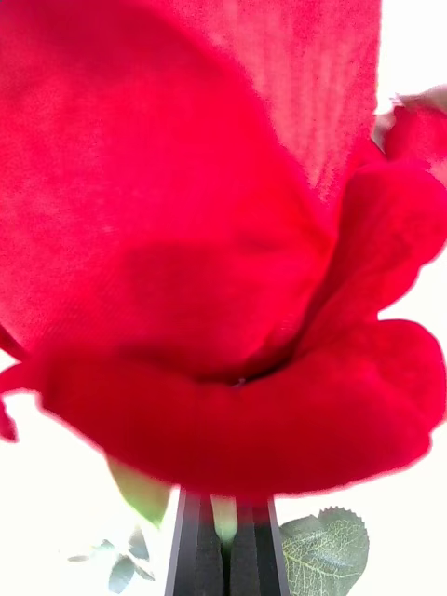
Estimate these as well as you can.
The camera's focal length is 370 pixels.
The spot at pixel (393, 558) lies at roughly 39.6 centimetres from the camera.
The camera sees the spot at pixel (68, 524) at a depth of 35.2 centimetres.
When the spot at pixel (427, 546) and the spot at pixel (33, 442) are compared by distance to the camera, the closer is the spot at pixel (33, 442).
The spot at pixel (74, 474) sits 33.7 centimetres from the camera.
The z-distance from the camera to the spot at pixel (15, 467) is 33.0 centimetres.
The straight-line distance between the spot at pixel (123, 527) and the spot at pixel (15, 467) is 12.0 centimetres.
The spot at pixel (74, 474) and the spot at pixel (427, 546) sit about 38.3 centimetres from each other.
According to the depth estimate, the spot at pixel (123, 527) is 35.7 centimetres from the camera.
